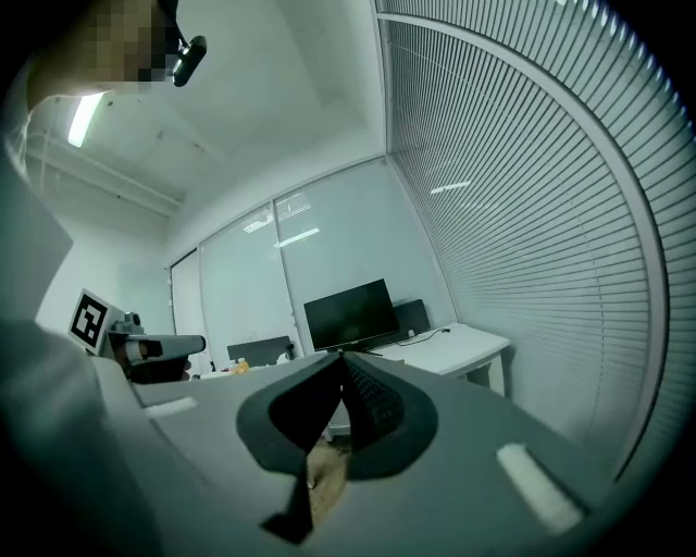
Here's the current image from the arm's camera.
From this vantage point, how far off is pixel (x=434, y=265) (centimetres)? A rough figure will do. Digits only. 120
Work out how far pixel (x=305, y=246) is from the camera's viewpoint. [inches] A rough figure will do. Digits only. 56
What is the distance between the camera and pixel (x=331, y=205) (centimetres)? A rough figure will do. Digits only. 143
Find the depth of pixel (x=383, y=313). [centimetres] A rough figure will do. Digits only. 105
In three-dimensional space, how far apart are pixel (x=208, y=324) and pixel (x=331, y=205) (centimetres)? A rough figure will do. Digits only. 195
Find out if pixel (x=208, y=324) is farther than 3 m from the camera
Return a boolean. False
